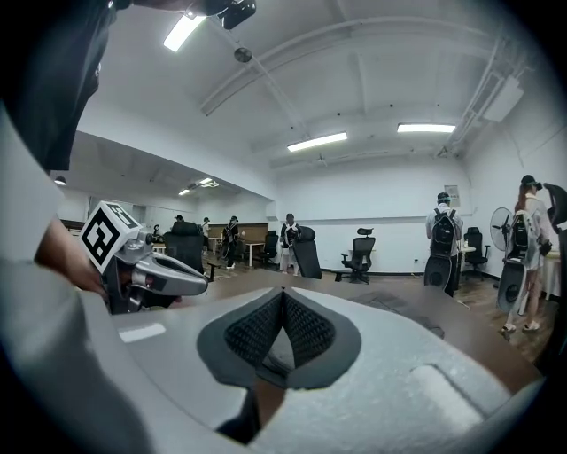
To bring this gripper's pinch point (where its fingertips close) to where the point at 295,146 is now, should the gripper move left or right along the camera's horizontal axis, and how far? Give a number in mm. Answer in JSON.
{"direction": "right", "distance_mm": 239}

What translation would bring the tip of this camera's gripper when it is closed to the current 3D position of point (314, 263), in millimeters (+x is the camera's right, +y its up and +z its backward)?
(356, -421, -1326)

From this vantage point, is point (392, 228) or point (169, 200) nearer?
point (392, 228)

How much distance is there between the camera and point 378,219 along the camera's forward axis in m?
2.925

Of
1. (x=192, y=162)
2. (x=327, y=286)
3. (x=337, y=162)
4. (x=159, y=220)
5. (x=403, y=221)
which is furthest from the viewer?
(x=159, y=220)

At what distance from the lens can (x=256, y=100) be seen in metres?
1.951

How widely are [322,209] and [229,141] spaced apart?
2911mm

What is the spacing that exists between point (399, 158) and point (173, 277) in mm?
4339

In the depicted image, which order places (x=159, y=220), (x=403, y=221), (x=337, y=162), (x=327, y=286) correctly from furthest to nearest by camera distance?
(x=159, y=220) → (x=337, y=162) → (x=403, y=221) → (x=327, y=286)

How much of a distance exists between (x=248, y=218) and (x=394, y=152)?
5.067m

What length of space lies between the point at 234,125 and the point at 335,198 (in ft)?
10.159

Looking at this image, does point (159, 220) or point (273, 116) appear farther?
point (159, 220)

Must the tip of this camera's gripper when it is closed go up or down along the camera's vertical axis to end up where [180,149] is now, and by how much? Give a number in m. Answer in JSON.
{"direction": "up", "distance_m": 1.267}

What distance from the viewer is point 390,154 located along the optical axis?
2.691 m

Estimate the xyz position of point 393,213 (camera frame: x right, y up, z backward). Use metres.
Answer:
(2.679, 0.198, -2.713)

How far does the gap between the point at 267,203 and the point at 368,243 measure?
3.301m

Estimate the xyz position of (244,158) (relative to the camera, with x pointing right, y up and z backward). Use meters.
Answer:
(-0.995, 1.585, -3.102)

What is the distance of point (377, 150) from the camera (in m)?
2.578

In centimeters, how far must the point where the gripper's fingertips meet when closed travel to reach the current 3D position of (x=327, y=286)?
69.2

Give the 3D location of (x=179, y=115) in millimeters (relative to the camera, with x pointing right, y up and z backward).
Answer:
(-1826, 1851, -1603)

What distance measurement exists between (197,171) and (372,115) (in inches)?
140.91

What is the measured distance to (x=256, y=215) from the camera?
4840 mm

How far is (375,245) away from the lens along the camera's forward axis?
115.58 inches

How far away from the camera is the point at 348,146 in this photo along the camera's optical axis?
2.927 m

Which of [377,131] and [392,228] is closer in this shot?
[377,131]

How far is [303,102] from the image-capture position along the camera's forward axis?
1.981 metres

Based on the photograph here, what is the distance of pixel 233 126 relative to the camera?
2.573 metres
